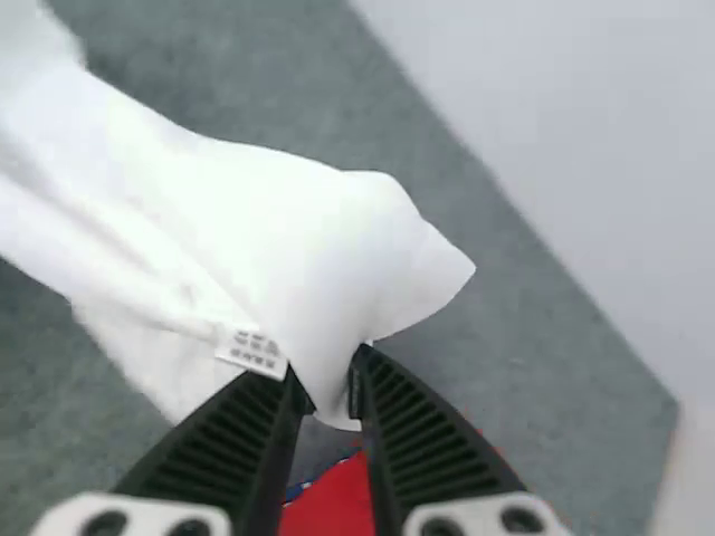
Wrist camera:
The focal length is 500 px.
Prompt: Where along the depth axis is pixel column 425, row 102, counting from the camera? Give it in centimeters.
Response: 48.6 centimeters.

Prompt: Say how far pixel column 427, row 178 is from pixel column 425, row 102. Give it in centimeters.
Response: 7.7 centimeters.

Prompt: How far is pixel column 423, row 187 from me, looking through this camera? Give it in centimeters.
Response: 46.8 centimeters.

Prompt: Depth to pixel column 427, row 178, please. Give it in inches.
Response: 18.5 inches.

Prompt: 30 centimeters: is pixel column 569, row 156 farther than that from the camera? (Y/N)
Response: Y.

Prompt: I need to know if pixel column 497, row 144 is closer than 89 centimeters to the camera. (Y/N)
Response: Y.

